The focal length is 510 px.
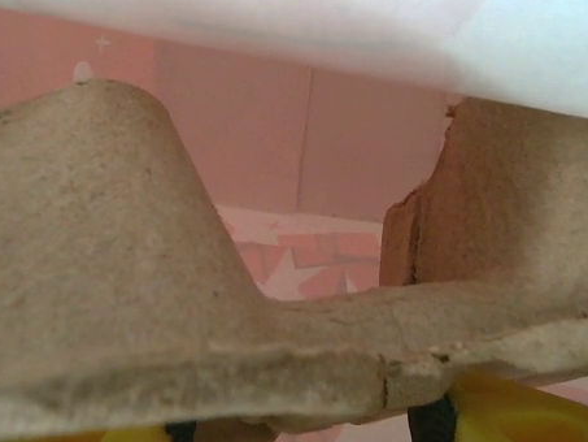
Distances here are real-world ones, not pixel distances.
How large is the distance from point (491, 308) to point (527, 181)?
2.6cm

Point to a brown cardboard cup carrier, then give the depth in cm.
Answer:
(142, 271), 6.7 cm

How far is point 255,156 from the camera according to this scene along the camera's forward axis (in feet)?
0.82

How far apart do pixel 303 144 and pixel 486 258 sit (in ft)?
0.53

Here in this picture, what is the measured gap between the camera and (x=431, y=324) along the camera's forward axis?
77mm

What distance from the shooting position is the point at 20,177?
0.236ft

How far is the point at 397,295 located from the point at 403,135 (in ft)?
0.55

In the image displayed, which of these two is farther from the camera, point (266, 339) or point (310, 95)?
point (310, 95)

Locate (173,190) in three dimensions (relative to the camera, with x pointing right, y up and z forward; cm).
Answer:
(-1.8, 0.5, 7.5)

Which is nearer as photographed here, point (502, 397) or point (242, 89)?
point (502, 397)

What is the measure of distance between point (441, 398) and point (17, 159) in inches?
2.80

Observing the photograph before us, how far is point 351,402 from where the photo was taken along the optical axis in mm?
72

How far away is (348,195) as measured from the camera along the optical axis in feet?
0.82

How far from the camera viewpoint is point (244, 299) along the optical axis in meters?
0.07

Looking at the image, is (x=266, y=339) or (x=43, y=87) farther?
(x=43, y=87)

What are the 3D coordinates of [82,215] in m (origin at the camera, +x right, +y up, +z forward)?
(-0.029, 0.001, 0.069)

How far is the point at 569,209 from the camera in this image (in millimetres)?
86

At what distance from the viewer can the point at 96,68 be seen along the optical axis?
243 mm
